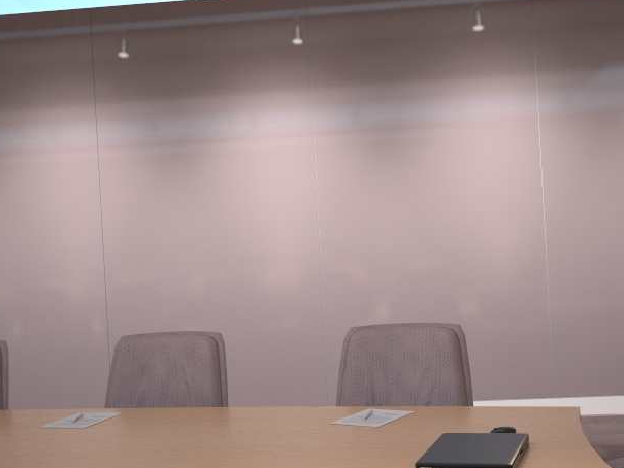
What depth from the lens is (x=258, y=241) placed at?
21.2 feet

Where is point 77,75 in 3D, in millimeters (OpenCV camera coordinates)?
(-1672, -1133, 6629)

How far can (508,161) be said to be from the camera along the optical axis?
622 centimetres

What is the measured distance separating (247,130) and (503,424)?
13.8 ft

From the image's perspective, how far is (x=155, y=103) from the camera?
21.5 feet

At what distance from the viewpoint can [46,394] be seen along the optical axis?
263 inches

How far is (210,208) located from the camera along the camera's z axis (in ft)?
21.3

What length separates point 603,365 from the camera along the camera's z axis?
614 centimetres

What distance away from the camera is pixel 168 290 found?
21.5 feet

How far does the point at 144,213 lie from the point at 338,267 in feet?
4.72

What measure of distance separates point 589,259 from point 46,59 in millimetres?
4080

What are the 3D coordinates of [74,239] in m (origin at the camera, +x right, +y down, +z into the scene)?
(-1.70, 0.04, 6.64)

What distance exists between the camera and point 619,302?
6.12m

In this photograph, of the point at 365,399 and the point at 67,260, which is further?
the point at 67,260

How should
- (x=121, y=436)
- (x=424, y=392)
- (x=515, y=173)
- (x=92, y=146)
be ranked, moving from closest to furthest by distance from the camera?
(x=121, y=436), (x=424, y=392), (x=515, y=173), (x=92, y=146)

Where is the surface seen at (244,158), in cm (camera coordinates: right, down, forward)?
(-47, -53, 647)

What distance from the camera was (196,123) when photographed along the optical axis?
651 cm

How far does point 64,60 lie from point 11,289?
169 centimetres

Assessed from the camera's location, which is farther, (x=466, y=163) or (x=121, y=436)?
(x=466, y=163)

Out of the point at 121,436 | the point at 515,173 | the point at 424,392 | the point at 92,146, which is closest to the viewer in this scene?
the point at 121,436

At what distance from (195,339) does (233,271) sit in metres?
2.78

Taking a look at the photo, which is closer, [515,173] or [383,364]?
[383,364]

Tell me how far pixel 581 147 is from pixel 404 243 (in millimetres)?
1366
